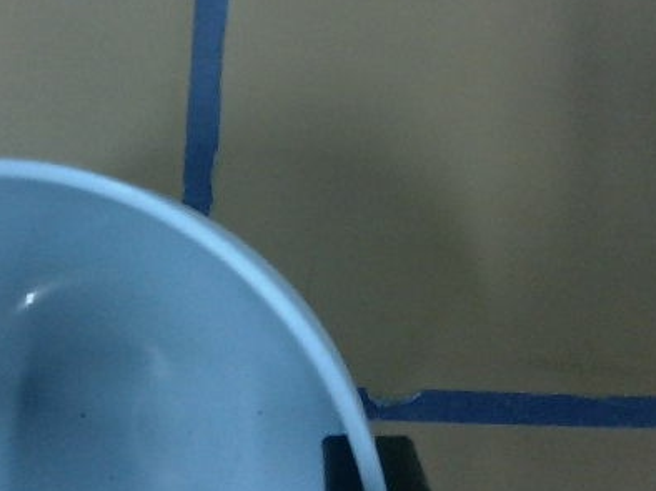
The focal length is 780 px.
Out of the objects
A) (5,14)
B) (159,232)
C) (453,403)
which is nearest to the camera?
(159,232)

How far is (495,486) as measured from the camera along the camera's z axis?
241 mm

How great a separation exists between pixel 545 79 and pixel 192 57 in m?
0.104

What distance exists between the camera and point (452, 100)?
0.228m

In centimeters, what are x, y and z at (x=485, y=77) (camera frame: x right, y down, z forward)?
(4.6, -5.0, 22.8)

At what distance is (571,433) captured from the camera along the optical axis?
0.792 feet

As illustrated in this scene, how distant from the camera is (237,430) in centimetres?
19.6

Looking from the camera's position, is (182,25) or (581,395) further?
(581,395)

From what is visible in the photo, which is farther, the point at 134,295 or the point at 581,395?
the point at 581,395

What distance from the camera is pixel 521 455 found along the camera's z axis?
0.241 m

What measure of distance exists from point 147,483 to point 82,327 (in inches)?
1.72

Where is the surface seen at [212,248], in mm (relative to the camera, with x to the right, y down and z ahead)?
(-25, 1, 169)

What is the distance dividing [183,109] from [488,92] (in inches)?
3.52

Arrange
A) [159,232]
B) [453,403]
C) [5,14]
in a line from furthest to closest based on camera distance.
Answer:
1. [453,403]
2. [5,14]
3. [159,232]

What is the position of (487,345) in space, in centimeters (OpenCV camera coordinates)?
(4.8, 3.0, 23.6)

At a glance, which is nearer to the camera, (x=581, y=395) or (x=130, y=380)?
(x=130, y=380)

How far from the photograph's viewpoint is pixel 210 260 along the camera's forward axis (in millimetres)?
184

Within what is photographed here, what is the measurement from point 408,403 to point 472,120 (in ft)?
0.283

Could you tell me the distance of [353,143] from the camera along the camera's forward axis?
8.92 inches

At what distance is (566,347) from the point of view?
239 millimetres

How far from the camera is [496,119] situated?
0.753 feet

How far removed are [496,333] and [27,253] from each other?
13.5cm

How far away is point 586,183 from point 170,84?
0.127m
